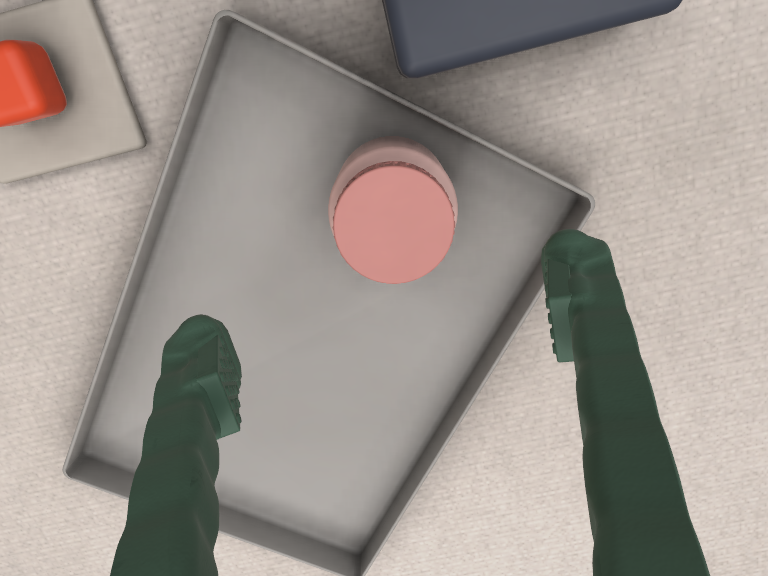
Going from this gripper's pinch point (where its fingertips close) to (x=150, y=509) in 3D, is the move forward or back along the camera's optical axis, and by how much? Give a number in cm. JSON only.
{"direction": "back", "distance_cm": 7.7}

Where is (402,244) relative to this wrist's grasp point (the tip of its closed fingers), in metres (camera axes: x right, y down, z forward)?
(0.009, -0.028, 0.100)

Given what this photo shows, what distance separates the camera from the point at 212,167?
350 millimetres

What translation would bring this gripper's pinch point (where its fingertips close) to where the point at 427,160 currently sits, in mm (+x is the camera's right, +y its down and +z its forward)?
(22, -72, 112)

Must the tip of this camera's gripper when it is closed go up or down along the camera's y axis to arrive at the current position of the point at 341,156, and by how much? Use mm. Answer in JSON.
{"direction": "up", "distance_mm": 88}

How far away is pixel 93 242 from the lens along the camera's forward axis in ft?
1.216

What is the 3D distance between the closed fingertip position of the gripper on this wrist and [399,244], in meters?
0.104

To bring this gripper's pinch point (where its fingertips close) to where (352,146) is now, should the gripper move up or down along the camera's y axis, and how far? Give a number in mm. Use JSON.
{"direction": "up", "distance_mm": 94}

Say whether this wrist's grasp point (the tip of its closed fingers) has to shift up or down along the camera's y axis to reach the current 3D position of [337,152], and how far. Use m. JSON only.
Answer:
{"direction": "up", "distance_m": 0.091}

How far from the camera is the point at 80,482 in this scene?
404 mm

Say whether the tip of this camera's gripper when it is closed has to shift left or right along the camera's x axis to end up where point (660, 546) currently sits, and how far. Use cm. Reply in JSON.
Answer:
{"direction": "right", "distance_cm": 3.2}

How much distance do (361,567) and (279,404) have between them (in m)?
0.152

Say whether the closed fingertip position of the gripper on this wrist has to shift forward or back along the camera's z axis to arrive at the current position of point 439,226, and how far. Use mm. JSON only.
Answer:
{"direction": "forward", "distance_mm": 96}

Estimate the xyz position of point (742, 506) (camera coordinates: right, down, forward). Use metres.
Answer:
(0.289, 0.176, 0.448)

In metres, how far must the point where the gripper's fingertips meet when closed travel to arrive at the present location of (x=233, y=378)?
0.050

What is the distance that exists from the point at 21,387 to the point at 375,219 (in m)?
0.318

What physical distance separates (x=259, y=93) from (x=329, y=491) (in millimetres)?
299

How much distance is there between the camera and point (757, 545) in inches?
18.20

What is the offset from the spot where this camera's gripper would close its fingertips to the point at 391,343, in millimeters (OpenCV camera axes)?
(5, 33, 220)

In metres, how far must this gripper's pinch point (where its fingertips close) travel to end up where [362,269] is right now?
0.106
